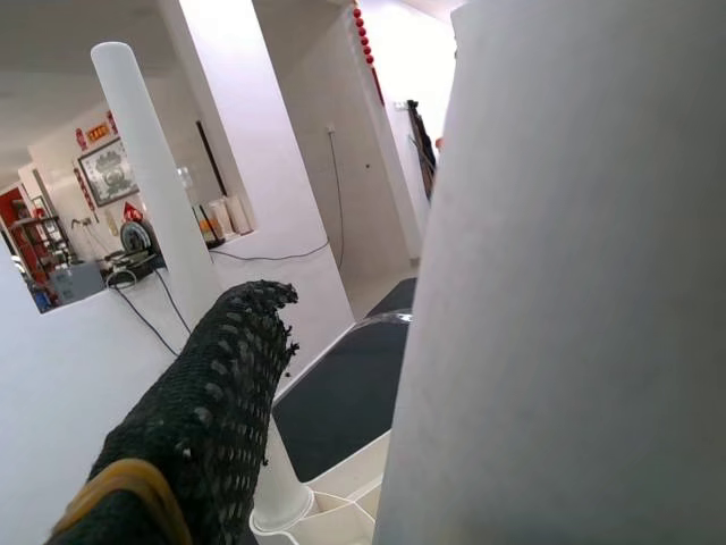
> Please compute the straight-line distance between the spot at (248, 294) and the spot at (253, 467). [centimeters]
3.8 centimeters
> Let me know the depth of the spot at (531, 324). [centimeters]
8.2 centimeters
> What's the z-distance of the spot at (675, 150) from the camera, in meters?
0.072 meters
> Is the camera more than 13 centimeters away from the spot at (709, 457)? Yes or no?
no
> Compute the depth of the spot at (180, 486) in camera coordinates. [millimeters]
58 millimeters
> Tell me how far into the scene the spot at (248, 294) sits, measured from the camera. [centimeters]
10.0 centimeters
